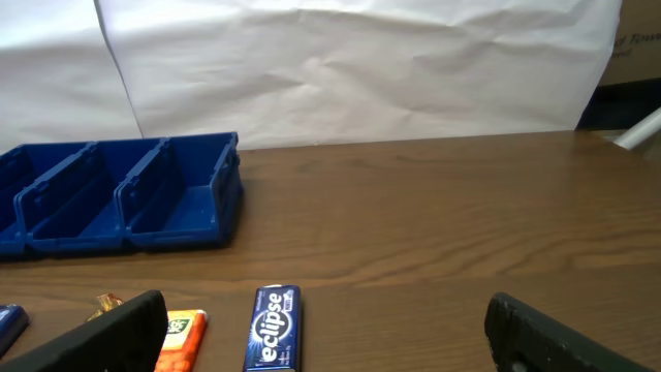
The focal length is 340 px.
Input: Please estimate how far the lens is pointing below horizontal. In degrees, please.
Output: 30 deg
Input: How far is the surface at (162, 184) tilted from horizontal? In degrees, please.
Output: 87 deg
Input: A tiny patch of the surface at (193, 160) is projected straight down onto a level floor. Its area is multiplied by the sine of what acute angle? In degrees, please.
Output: 1 deg
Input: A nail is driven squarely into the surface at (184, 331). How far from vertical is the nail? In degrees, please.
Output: 4 deg
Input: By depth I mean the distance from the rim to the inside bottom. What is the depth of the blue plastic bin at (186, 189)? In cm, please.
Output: 7.8 cm
